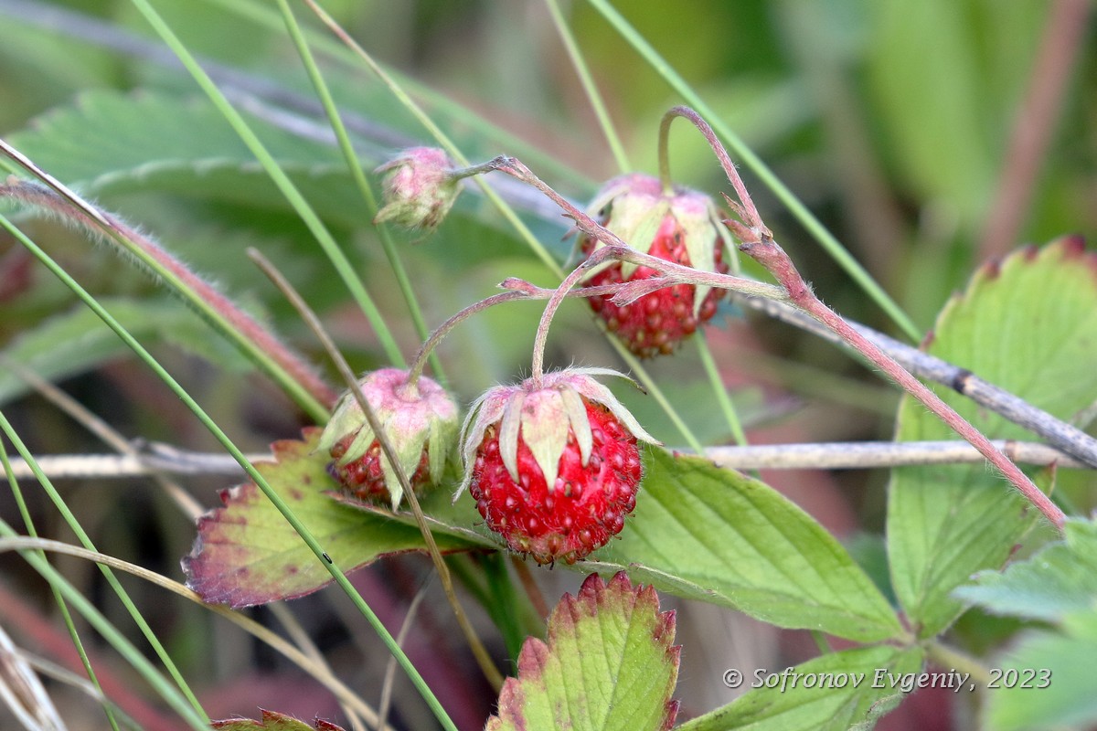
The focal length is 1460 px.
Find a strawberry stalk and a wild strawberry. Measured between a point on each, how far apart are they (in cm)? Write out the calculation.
Strawberry stalk: pixel (845, 331), depth ~ 10.3 cm
Wild strawberry: pixel (554, 462), depth ~ 9.9 cm
Difference in the image plane ~ 2.3 cm
Depth difference = 10.3 - 9.9 = 0.4 cm
Distance = sqrt(difference in the image plane**2 + depth difference**2) = sqrt(2.3**2 + 0.4**2) = 2.3 cm
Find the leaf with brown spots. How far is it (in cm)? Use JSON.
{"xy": [273, 545], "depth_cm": 10.7}
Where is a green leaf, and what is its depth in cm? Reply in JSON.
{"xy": [745, 553], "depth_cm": 11.1}
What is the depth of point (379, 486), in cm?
10.5
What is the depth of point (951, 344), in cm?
12.4
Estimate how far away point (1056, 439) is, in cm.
11.3
